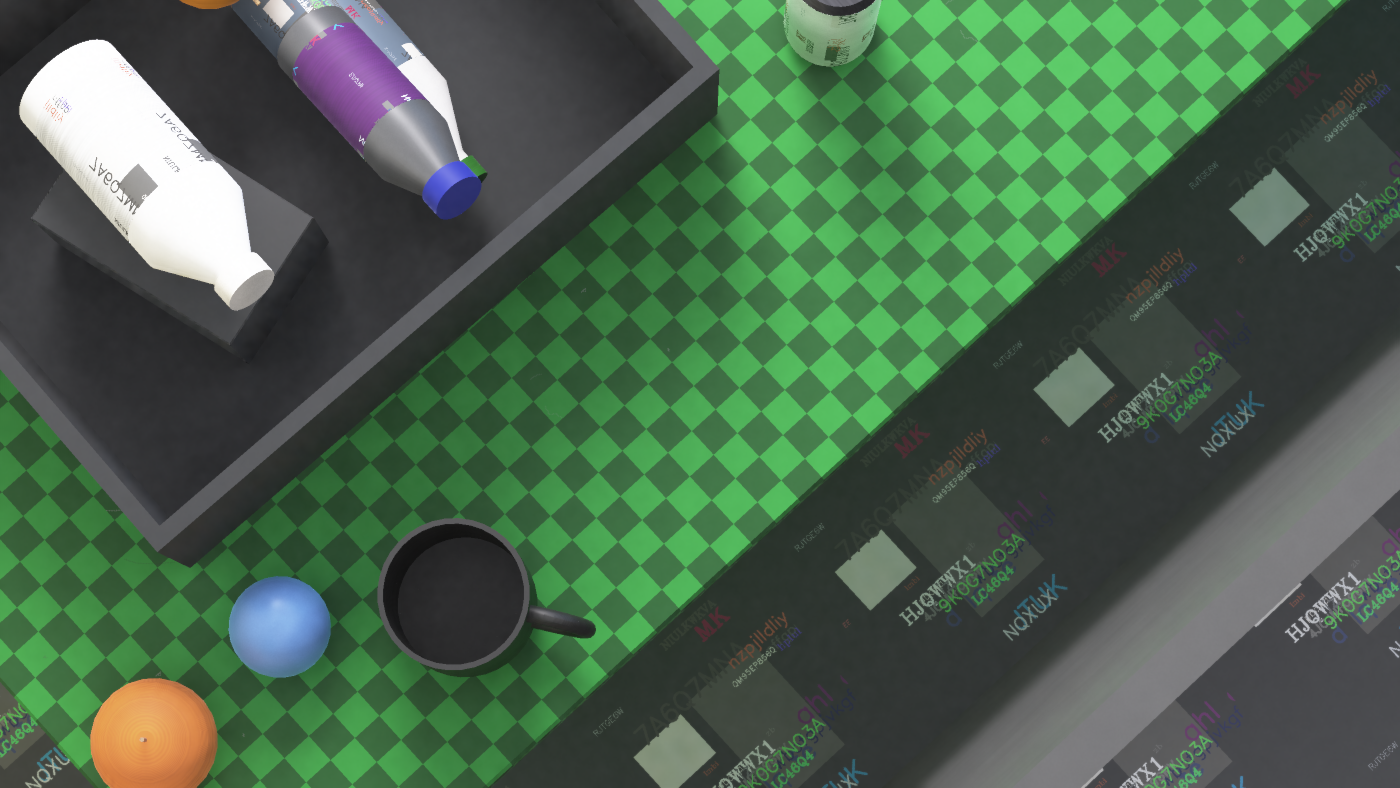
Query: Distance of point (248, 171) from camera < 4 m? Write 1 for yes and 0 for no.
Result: 1
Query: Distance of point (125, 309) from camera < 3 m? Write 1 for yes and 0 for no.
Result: 1
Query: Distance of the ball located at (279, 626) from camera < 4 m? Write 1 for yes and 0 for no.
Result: 1
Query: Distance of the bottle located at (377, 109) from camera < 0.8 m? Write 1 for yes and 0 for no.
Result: 0
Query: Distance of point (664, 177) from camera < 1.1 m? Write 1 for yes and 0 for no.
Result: 0
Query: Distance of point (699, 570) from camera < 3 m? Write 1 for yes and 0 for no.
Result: 1
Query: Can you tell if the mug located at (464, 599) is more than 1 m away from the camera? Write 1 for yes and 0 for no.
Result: 1
